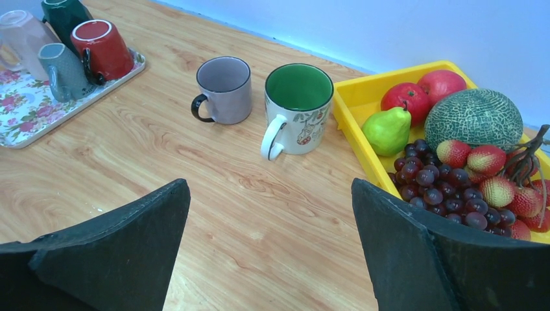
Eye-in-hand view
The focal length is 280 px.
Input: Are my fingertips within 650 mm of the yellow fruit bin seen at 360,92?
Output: Yes
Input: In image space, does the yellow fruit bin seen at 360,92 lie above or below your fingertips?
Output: Above
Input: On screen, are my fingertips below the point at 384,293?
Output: No
